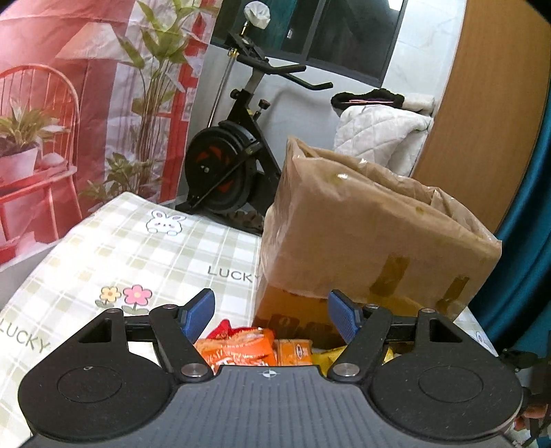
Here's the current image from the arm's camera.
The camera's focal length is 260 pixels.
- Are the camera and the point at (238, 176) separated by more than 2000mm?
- no
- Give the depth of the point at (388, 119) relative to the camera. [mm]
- 747mm
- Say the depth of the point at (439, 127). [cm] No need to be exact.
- 55cm
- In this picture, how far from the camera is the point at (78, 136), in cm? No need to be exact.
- 57cm
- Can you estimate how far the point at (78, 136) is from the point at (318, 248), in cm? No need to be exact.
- 79cm
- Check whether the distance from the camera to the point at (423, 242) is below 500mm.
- yes
